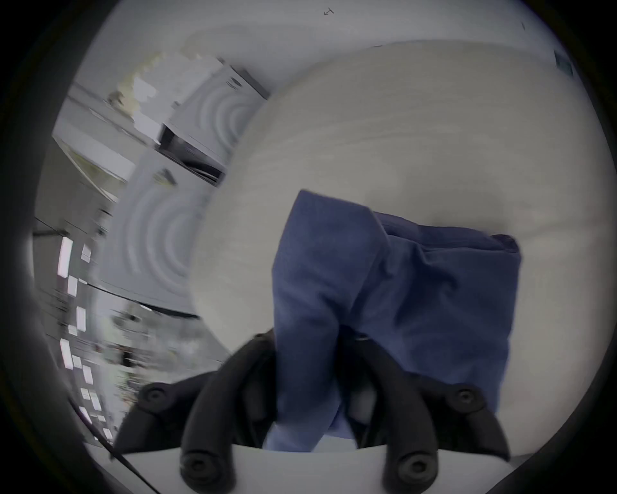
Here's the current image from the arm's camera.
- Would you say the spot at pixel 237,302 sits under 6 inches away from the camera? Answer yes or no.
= no
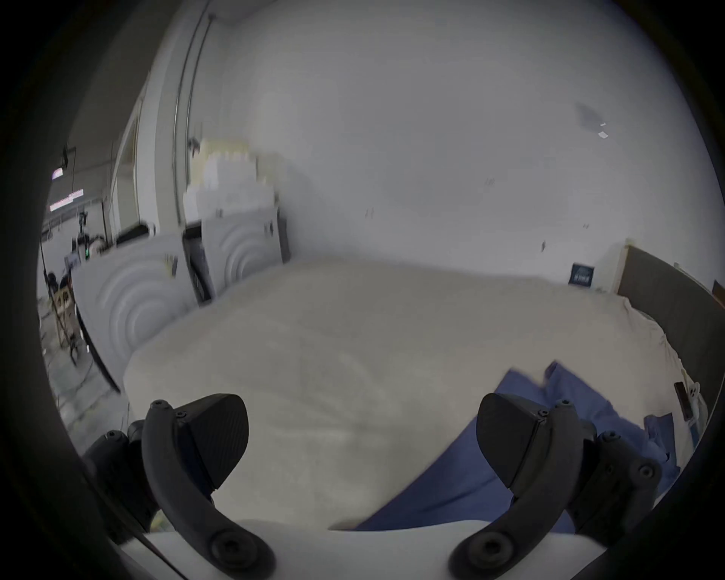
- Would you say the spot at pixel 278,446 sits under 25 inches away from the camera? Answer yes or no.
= yes
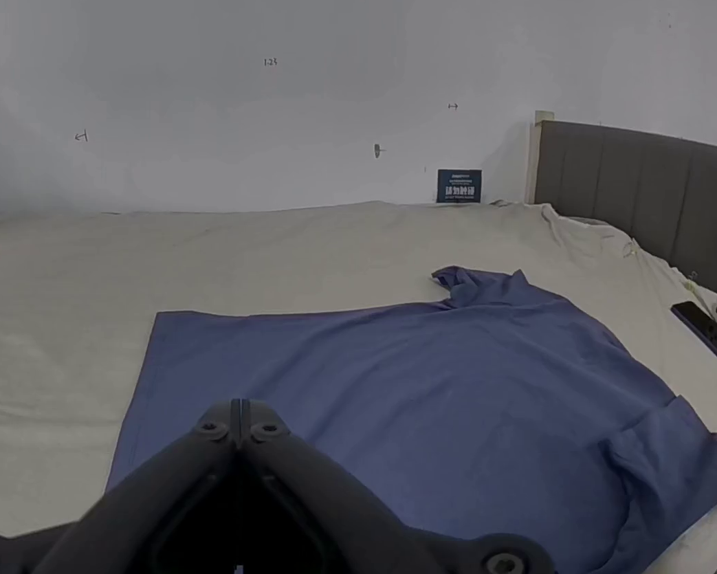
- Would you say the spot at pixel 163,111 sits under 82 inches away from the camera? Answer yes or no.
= yes
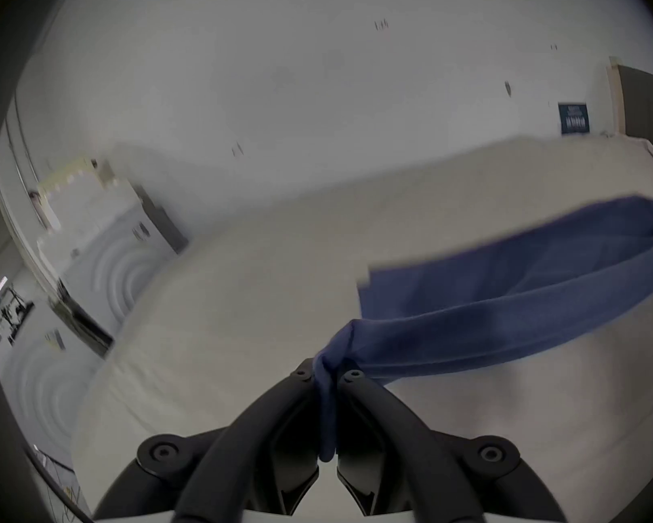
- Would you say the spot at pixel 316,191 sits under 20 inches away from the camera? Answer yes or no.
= no
